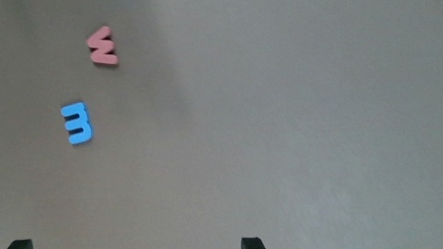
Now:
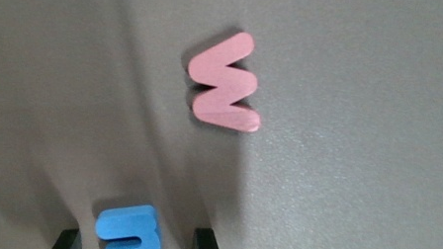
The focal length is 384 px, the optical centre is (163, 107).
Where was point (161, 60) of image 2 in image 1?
[79, 41]
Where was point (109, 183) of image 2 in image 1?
[64, 95]
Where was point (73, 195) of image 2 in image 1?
[51, 102]
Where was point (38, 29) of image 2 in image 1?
[31, 36]
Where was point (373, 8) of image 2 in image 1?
[157, 8]
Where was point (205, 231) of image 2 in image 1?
on the gripper
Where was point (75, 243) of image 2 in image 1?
on the gripper
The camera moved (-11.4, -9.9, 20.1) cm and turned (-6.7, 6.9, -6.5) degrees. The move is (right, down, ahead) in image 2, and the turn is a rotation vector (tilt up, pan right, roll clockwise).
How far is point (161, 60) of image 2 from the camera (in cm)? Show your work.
Same point in image 1: (79, 41)
Lens distortion: small
Without the rotation = (79, 41) rotated by (6.7, -6.9, 6.5) degrees = (37, -22)
Disparity in x = 37 - 161 = -124 px
Pixels from centre = 37 - 163 = -126 px
Depth = (focal length * move right - pixels from centre * move ahead) / disparity = (384 * (-11.4) - (-126) * 20.1) / (-124) = (-4377.6 - (-2532.6)) / (-124) = -1845 / (-124) = 14.9 cm
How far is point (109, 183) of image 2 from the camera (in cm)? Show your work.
Same point in image 1: (64, 95)
Lens distortion: small
Without the rotation = (64, 95) rotated by (6.7, -6.9, 6.5) degrees = (16, 34)
Disparity in y = 34 - 183 = -149 px
Pixels from centre = 34 - 107 = -73 px
Depth = (focal length * move down - pixels from centre * move ahead) / disparity = (384 * (-9.9) - (-73) * 20.1) / (-149) = (-3801.6 - (-1467.3)) / (-149) = -2334.3 / (-149) = 15.7 cm
